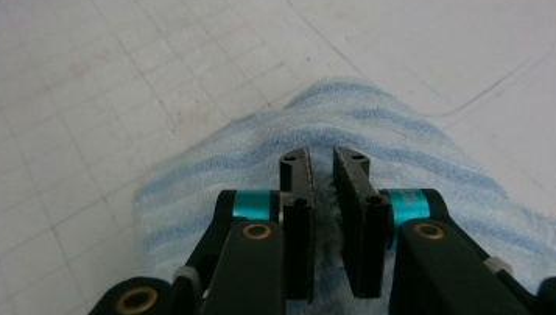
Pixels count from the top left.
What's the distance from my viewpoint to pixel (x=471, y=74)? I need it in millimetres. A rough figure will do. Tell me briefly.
The distance between the lens and pixel (x=471, y=74) is 199 mm.

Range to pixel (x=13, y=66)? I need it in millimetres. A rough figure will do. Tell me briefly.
Pixel (x=13, y=66) has a depth from the camera of 199 mm.

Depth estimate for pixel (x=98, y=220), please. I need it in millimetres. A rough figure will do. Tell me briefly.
Pixel (x=98, y=220) sits 156 mm from the camera.

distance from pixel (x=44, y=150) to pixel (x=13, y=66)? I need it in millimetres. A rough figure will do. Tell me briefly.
The straight-line distance between pixel (x=44, y=150) and pixel (x=13, y=66) is 65 mm.

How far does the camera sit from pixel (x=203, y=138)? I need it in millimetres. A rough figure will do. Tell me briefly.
Pixel (x=203, y=138) lies at roughly 176 mm from the camera.

